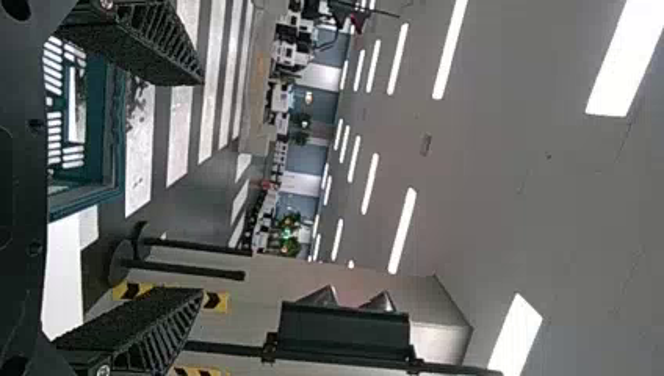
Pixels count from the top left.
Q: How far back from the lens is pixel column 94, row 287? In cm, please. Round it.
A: Approx. 212 cm
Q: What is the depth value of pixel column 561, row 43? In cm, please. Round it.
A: Approx. 221 cm
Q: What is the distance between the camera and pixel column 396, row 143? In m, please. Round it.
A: Approx. 5.53 m
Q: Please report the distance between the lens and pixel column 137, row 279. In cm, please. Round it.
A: Approx. 248 cm
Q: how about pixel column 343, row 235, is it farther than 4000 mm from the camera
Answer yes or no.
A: Yes
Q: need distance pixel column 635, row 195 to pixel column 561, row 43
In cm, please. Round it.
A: Approx. 118 cm
